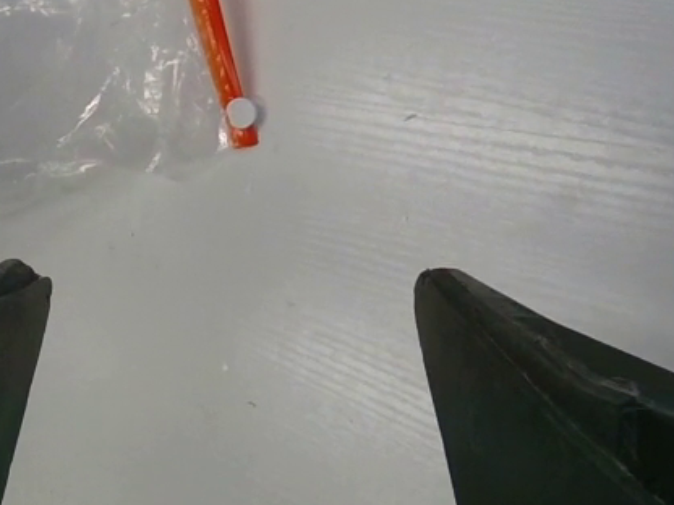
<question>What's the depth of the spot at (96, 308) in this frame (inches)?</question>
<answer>~16.1 inches</answer>
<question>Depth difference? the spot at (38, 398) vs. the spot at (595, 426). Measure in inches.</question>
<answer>~13.6 inches</answer>
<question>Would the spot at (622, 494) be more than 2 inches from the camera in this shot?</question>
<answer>yes</answer>
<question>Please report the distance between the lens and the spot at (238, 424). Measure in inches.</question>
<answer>~14.5 inches</answer>
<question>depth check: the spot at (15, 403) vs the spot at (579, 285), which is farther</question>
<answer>the spot at (579, 285)</answer>
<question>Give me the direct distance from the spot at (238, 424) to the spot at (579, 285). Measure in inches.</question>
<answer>~7.1 inches</answer>
